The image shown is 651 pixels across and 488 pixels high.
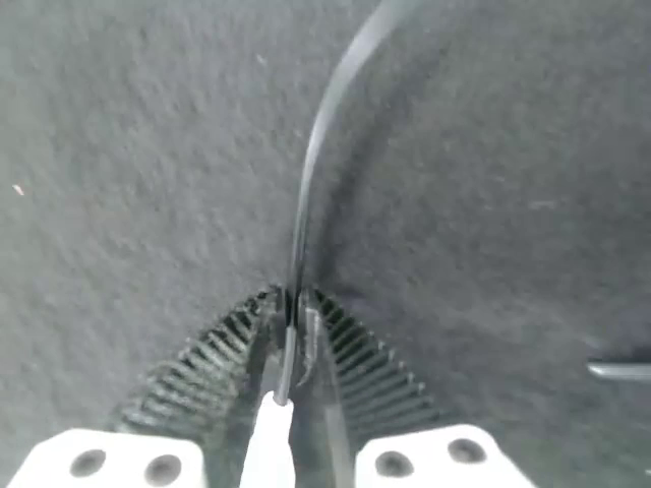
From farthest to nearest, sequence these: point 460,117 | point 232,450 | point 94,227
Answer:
point 94,227 → point 460,117 → point 232,450

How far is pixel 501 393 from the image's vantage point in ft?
0.43

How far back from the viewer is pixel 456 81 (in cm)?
10.5

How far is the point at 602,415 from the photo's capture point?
0.13m

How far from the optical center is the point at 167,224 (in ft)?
0.42

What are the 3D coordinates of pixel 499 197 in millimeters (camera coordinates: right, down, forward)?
(40, -11, 113)

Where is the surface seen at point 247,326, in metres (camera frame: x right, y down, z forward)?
(-0.021, 0.020, 0.110)

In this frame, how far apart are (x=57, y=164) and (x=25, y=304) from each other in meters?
0.05

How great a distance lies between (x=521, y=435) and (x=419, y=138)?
0.09 meters

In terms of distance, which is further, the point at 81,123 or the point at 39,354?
the point at 39,354

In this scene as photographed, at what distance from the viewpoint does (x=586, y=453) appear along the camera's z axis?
13.6 centimetres

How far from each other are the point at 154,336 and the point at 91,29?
0.09 metres

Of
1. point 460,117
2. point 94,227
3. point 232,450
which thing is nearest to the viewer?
point 232,450

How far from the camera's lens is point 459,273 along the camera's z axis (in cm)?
12.1

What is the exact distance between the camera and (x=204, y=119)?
115 millimetres

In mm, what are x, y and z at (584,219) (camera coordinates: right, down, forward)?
(60, -6, 112)

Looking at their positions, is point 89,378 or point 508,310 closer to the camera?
point 508,310

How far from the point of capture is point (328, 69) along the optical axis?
107 mm

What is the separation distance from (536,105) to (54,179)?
12.5 centimetres

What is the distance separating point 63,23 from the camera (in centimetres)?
11.0

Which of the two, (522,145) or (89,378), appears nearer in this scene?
(522,145)

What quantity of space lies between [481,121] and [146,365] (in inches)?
4.77
